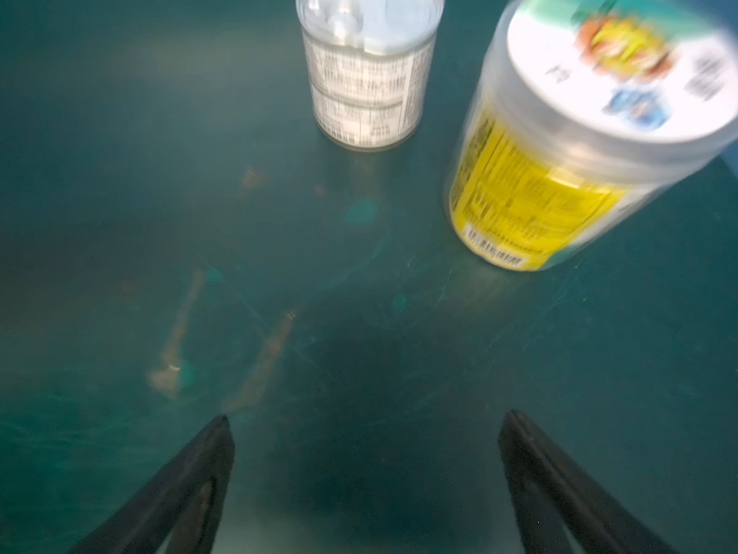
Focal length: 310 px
Which sits in front relative to the camera, the yellow-labelled jar at (587, 143) or the point at (36, 392)? -> the yellow-labelled jar at (587, 143)
Which sits in front relative to the camera, the point at (286, 431) or the point at (422, 74)? -> the point at (286, 431)
How far is the point at (7, 280) from where the picture was taken? -> 15.2 cm
What's the distance to the point at (297, 423) from the camera position? -> 14.1 cm
How far from the camera would you say the point at (399, 45) is? -> 14.8 cm
Find the distance between the point at (141, 288) and the camera. -> 15.5 cm
